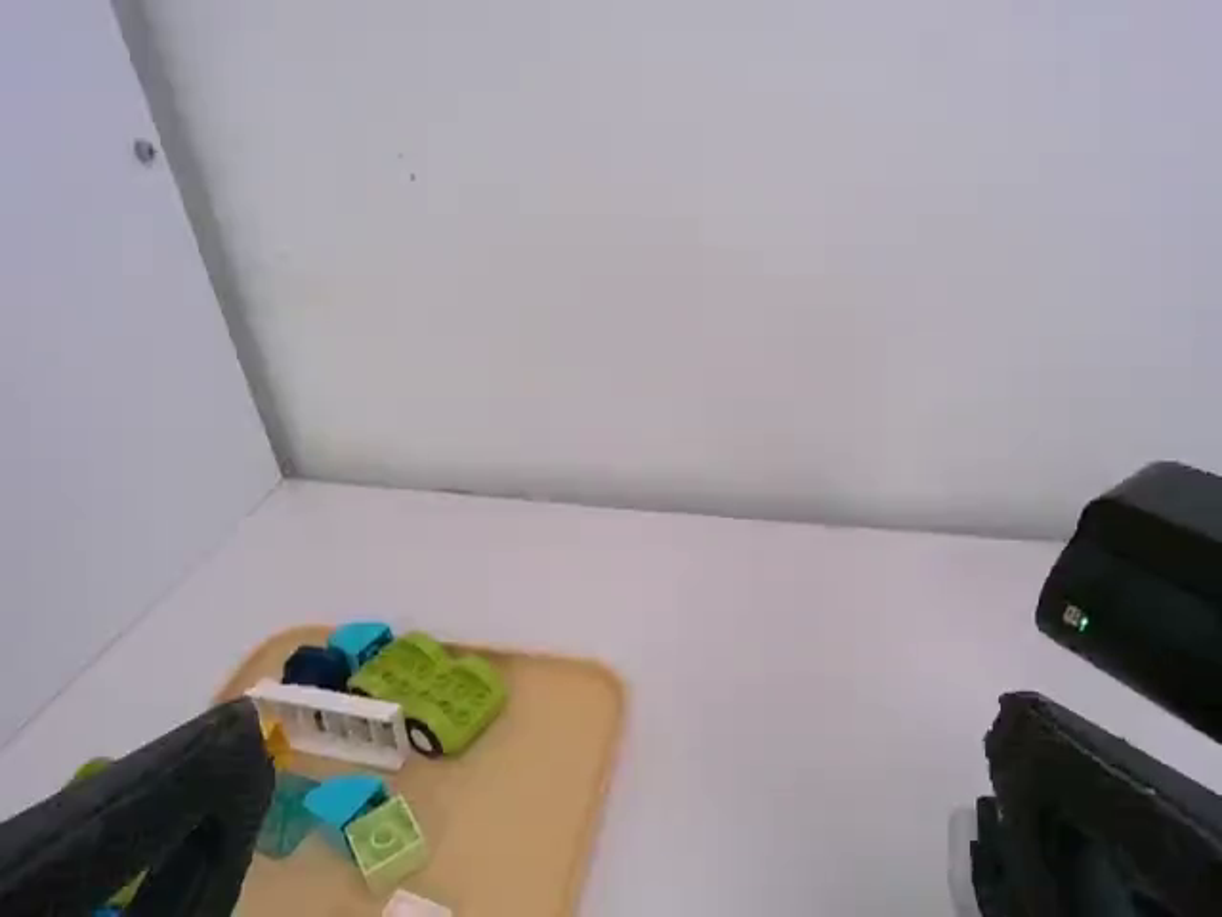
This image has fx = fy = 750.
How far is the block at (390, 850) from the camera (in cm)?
37.5
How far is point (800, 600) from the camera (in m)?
0.55
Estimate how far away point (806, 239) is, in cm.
52.8
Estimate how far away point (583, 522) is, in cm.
64.4
